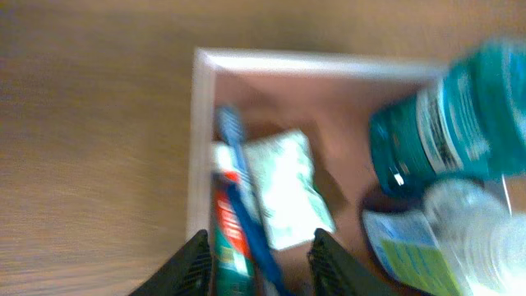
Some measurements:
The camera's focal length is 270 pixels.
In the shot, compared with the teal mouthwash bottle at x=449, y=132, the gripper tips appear lower.
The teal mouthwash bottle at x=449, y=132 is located 5.6 inches from the end effector's fingertips.
